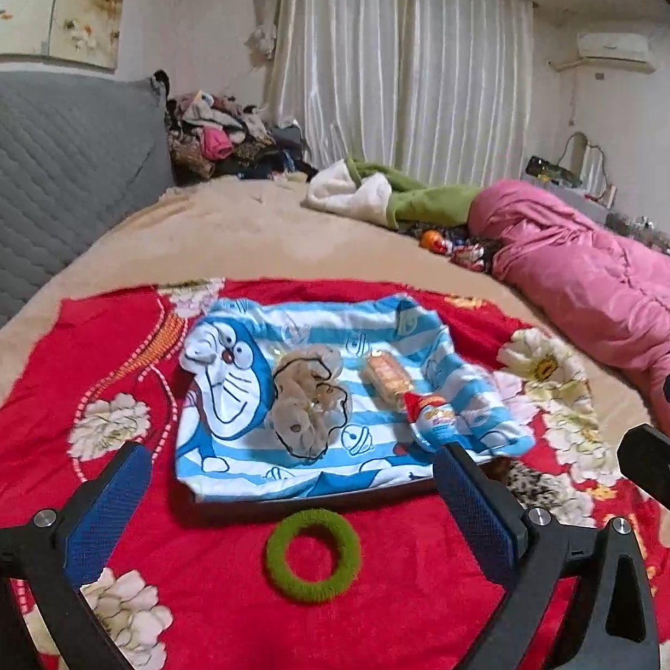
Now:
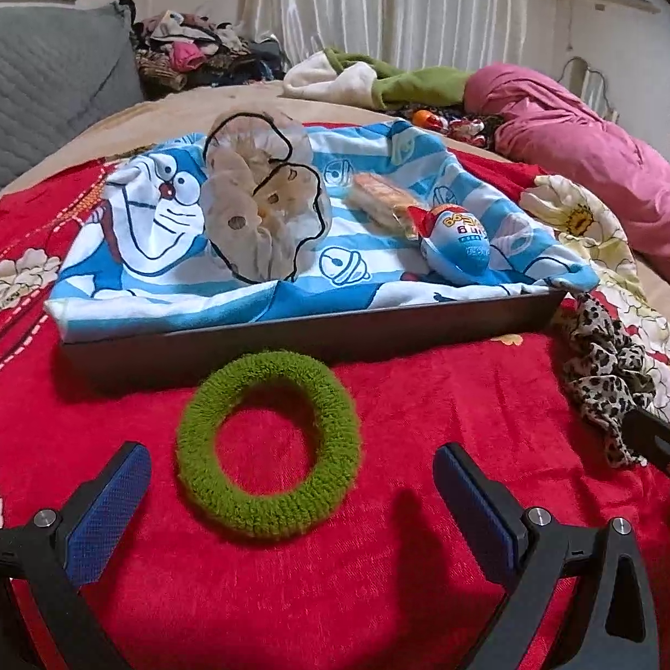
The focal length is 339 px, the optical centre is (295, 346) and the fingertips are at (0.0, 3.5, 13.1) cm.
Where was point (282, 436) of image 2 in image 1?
[320, 553]
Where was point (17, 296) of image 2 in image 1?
[120, 436]
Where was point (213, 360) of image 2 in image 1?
[283, 512]
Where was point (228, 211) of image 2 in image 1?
[291, 421]
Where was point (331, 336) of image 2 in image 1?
[347, 501]
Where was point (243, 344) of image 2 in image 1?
[300, 505]
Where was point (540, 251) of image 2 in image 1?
[492, 426]
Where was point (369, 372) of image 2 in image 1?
[367, 518]
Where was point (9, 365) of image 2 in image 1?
[143, 502]
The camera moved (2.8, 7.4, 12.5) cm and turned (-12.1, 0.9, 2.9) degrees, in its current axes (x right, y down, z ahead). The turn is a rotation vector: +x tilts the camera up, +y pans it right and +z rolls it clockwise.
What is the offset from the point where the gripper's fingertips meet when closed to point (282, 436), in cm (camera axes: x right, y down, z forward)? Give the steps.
Same point in image 1: (320, 553)
Lens distortion: too large to triangulate
Depth: about 13.8 cm
Right of the camera = (x - centre x) * depth / focal length = (282 - 295) * 13.8 / 339 = -0.5 cm
Down from the camera = (y - centre y) * depth / focal length = (436 - 346) * 13.8 / 339 = 3.7 cm
From the fingertips = (right, down, depth) - fingertips = (-0.5, 3.7, 13.8) - (0.0, 3.5, 13.1) = (-0.5, 0.2, 0.7) cm
If I closed now, would that point be between the fingertips? maybe
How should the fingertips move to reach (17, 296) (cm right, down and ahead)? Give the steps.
Same point in image 1: (120, 436)
Lens distortion: too large to triangulate
Depth: about 18.7 cm
Right of the camera: about -20.7 cm
Down from the camera: about -3.7 cm
From the fingertips = (right, down, depth) - fingertips = (-20.7, -3.7, 18.7) - (0.0, 3.5, 13.1) = (-20.7, -7.2, 5.6) cm
If I closed now, would that point be between the fingertips? no
